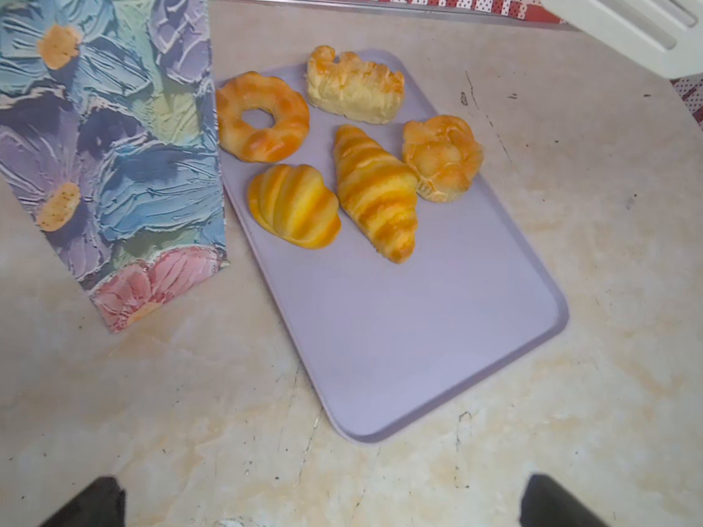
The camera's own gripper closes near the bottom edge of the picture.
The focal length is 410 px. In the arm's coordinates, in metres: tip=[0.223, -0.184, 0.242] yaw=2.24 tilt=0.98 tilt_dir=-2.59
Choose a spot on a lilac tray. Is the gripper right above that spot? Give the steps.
Lilac tray: at (404, 332)
Going straight down, the gripper lands at: (261, 509)
Error right in the image ≈ 0.119 m
Error up in the image ≈ 0.131 m
Image right, in the arm's axes = (cos(yaw), sin(yaw)) = (cos(2.24), sin(2.24)) = (-0.620, 0.784)
Image up, in the arm's axes = (-sin(yaw), cos(yaw)) = (-0.784, -0.620)
Move = error right × image right + error up × image up = 0.119 × (-0.620, 0.784) + 0.131 × (-0.784, -0.620) = (-0.176, 0.012) m
New position = tip + move = (0.223, -0.184) + (-0.176, 0.012) = (0.047, -0.172) m
Distance to move = √((-0.176)² + 0.012²) = 0.176 m
Lined up (within 0.02 m)? 0.176 ≥ 0.02, so no
